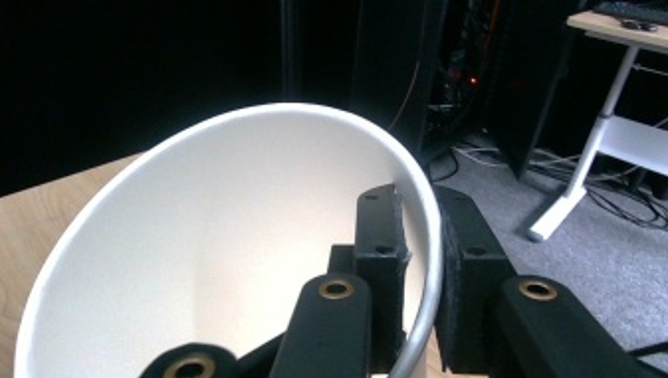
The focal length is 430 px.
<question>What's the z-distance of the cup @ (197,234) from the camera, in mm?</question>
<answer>about 164 mm</answer>
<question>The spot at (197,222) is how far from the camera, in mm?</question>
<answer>about 162 mm</answer>
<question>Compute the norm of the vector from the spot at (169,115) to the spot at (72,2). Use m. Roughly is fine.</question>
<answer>about 0.40 m</answer>
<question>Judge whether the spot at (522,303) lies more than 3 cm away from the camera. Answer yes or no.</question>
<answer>yes</answer>
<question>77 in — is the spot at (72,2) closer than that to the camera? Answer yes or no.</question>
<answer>yes</answer>
